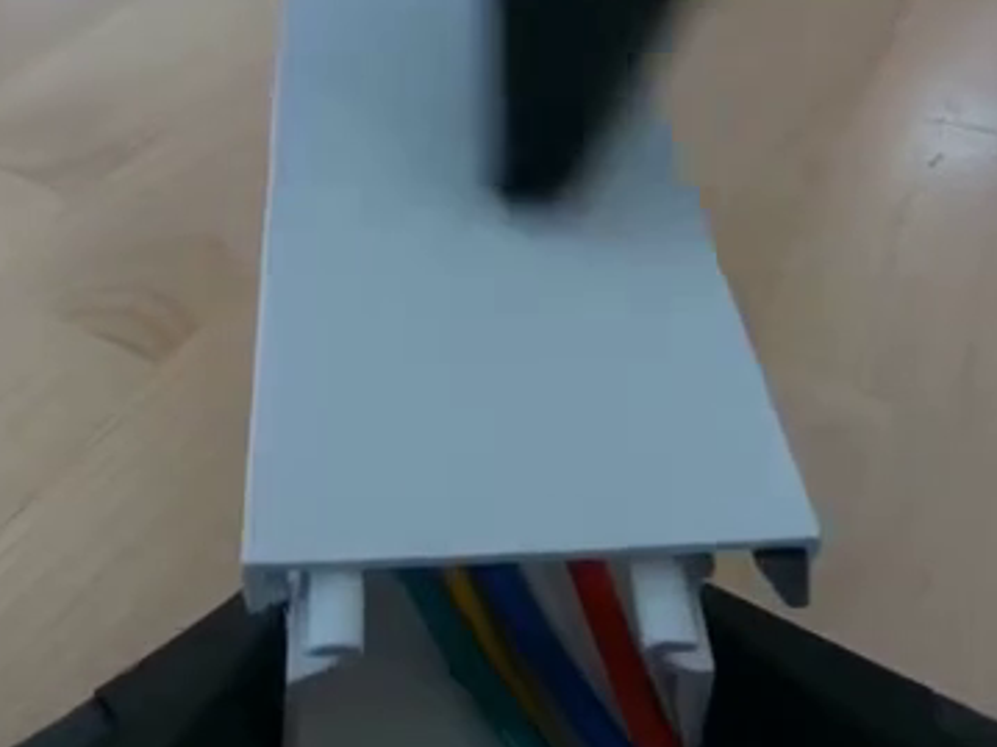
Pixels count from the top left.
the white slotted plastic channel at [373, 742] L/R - left
